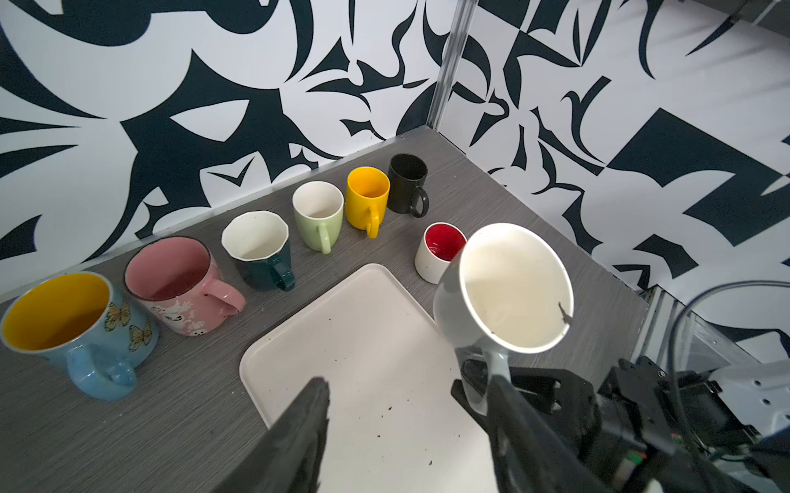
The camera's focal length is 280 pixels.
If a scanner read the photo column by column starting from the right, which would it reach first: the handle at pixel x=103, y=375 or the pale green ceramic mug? the pale green ceramic mug
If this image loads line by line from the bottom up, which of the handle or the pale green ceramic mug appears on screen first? the handle
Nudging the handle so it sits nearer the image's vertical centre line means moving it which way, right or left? right
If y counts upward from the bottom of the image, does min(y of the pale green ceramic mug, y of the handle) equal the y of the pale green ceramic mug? no
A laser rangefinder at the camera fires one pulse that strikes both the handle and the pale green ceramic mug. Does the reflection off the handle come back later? no
